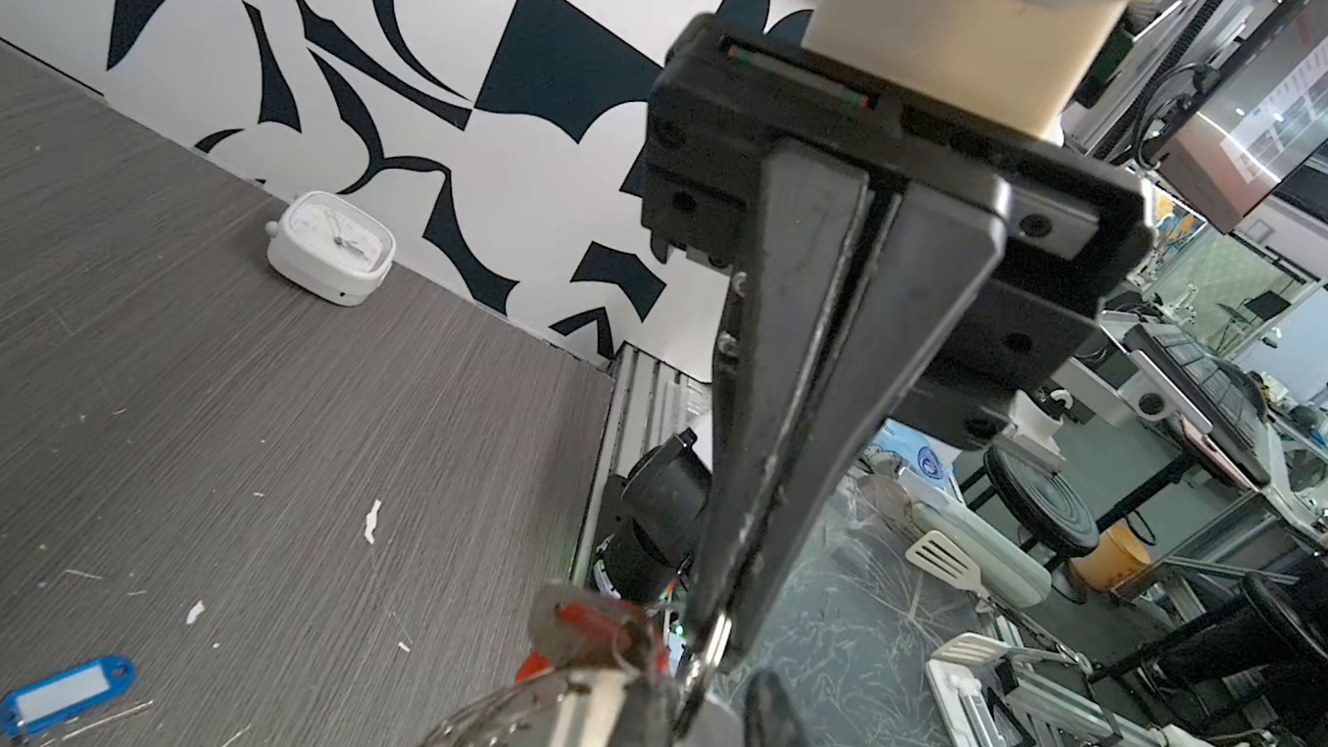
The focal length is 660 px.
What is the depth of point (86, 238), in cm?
50.1
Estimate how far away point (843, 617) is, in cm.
66.9
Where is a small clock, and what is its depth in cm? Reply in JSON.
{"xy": [330, 248], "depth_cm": 58.3}
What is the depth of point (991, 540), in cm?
78.3
